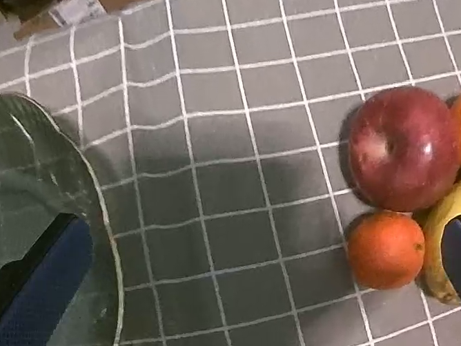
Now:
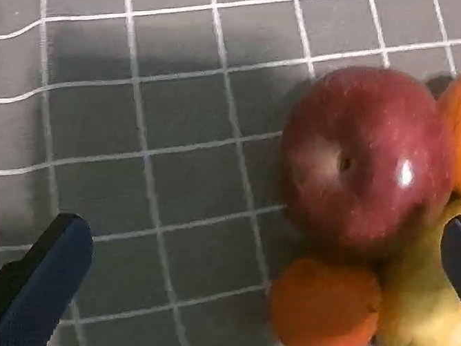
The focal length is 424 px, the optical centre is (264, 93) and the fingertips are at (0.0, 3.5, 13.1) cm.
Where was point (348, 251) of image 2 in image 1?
[396, 204]
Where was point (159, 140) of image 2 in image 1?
[265, 149]
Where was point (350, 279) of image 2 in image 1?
[401, 224]
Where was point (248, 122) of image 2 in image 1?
[324, 135]
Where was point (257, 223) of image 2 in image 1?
[335, 201]
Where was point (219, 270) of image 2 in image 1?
[311, 233]
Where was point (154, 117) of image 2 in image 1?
[261, 133]
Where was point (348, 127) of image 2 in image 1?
[389, 125]
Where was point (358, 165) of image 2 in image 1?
[398, 149]
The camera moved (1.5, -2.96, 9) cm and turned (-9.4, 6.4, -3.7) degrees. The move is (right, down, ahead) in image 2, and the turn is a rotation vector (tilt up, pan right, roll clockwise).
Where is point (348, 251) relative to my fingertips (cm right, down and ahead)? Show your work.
In image 1: (396, 204)
Lens distortion: large, but it mostly cancels out here
Corrected for the turn = (396, 204) rotated by (9.4, -6.4, 3.7) degrees = (338, 136)
Shift in y = 136 - 251 = -115 px
Pixels from centre = 136 - 93 = 43 px
Depth = (focal length * move down - pixels from centre * move ahead) / shift = (424 * (-2.96) - 43 * 9) / (-115) = (-1255.04 - 387) / (-115) = -1642.04 / (-115) = 14.3 cm
Right of the camera ~ 3.0 cm
Down from the camera ~ 5.7 cm
Offset = (right, down, depth) - fingertips = (3.0, 5.7, 14.3) - (0.0, 3.5, 13.1) = (3.0, 2.2, 1.2) cm
Would closing now pinch that exact spot? no
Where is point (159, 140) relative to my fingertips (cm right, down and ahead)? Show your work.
In image 1: (265, 149)
Lens distortion: small
Corrected for the turn = (265, 149) rotated by (9.4, -6.4, 3.7) degrees = (216, 78)
Shift in y = 78 - 140 = -62 px
Pixels from centre = 78 - 93 = -15 px
Depth = (focal length * move down - pixels from centre * move ahead) / shift = (424 * (-2.96) - (-15) * 9) / (-62) = (-1255.04 - (-135)) / (-62) = -1120.04 / (-62) = 18.1 cm
Right of the camera = (x - centre x) * depth / focal length = (159 - 264) * 18.1 / 424 = -4.5 cm
Down from the camera = (y - centre y) * depth / focal length = (140 - 93) * 18.1 / 424 = 2.0 cm
Offset = (right, down, depth) - fingertips = (-4.5, 2.0, 18.1) - (0.0, 3.5, 13.1) = (-4.5, -1.5, 5.0) cm
Would closing now pinch that exact spot? no
